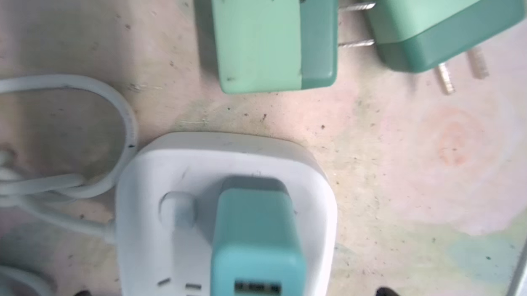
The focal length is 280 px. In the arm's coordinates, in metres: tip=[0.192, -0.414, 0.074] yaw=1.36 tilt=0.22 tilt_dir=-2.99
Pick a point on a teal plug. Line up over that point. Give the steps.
Teal plug: at (253, 255)
Where the gripper would land: (233, 293)
Offset right in the picture ≈ 0.007 m
Offset up in the picture ≈ 0.025 m
Picture right, in the arm's axes = (cos(yaw), sin(yaw)) = (cos(1.36), sin(1.36)) = (0.209, 0.978)
Picture up, in the arm's axes = (-sin(yaw), cos(yaw)) = (-0.978, 0.209)
Move = offset right * picture right + offset up * picture up = 0.007 * (0.209, 0.978) + 0.025 * (-0.978, 0.209) = (-0.023, 0.012) m
Target = tip + move = (0.192, -0.414) + (-0.023, 0.012) = (0.169, -0.402) m
Length of the move = sqrt((-0.023)^2 + 0.012^2) = 0.026 m
Lined up to begin with (within 0.02 m)? 0.026 >= 0.02, so no
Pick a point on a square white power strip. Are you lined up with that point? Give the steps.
Square white power strip: at (154, 213)
Where the gripper would land: (233, 293)
Offset right in the picture ≈ -0.035 m
Offset up in the picture ≈ 0.012 m
Picture right, in the arm's axes = (cos(yaw), sin(yaw)) = (cos(1.36), sin(1.36)) = (0.209, 0.978)
Picture up, in the arm's axes = (-sin(yaw), cos(yaw)) = (-0.978, 0.209)
Move = offset right * picture right + offset up * picture up = -0.035 * (0.209, 0.978) + 0.012 * (-0.978, 0.209) = (-0.019, -0.032) m
Target = tip + move = (0.192, -0.414) + (-0.019, -0.032) = (0.173, -0.446) m
Length of the move = sqrt((-0.019)^2 + (-0.032)^2) = 0.037 m
Lined up (within 0.02 m)? 0.037 >= 0.02, so no
